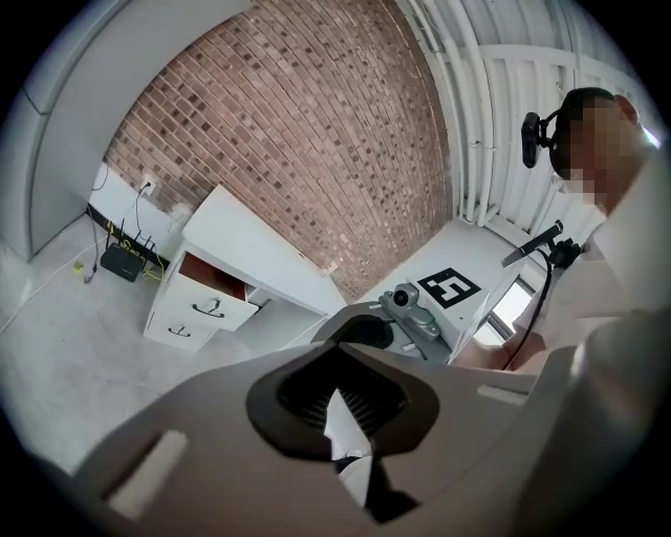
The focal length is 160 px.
- Is the point at (384, 305) in front of the point at (326, 272), as seen from the camera?
Options: No | Yes
- Yes
- Check: the point at (442, 170) nearer than 2.4 feet to camera?
Options: No | Yes
- No
- What's the range from the camera to the point at (478, 258)?
Options: 2.5 feet | 5.2 feet | 0.6 feet | 1.2 feet
- 5.2 feet
- Tell me the distance from the camera to the point at (277, 226).
Options: 7.7 feet | 3.6 feet
- 3.6 feet
- I'd like to know how much farther the point at (441, 257) is than the point at (274, 155) from where the camera is.
Options: 6.8 feet | 3.5 feet
- 3.5 feet
